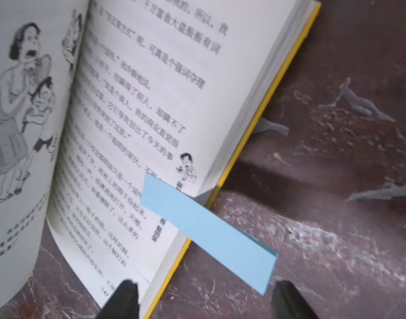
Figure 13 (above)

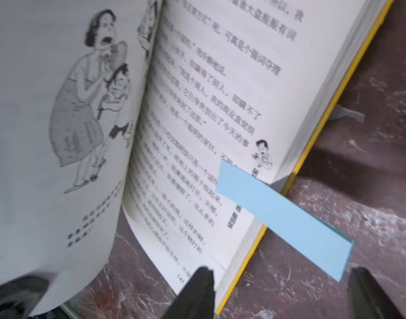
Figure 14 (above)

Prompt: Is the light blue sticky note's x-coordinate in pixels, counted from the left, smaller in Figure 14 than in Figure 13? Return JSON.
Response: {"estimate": "no"}

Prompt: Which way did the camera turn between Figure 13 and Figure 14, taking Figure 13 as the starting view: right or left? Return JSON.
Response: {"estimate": "left"}

